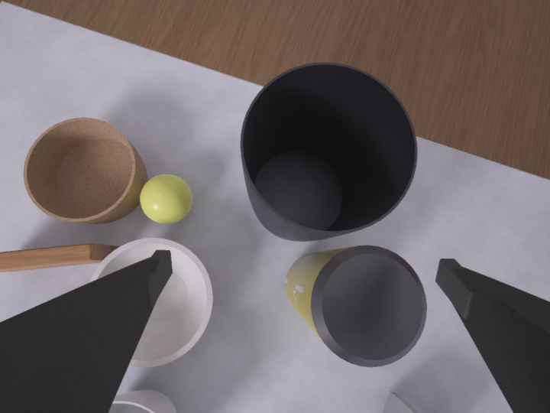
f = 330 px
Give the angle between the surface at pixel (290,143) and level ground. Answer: approximately 86 deg
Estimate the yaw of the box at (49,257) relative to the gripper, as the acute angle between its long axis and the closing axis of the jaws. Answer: approximately 8 deg
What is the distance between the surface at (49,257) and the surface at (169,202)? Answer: approximately 85 millimeters
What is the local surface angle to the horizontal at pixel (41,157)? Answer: approximately 87 deg
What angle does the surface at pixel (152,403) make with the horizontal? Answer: approximately 81 deg
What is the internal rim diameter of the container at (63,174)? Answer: approximately 74 millimeters
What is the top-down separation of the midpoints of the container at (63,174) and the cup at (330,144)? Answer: approximately 164 millimeters
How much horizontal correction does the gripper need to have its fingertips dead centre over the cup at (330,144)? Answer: approximately 61 millimeters
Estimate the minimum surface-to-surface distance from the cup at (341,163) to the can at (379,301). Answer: approximately 7 millimeters
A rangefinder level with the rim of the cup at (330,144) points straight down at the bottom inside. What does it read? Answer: approximately 122 millimeters
